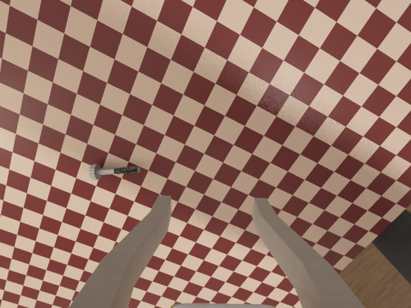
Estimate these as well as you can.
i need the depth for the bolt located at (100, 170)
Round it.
~26 cm
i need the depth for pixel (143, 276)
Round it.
~35 cm
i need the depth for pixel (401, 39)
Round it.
~22 cm
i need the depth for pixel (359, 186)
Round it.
~28 cm
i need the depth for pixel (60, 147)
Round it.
~26 cm
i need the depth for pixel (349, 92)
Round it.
~24 cm
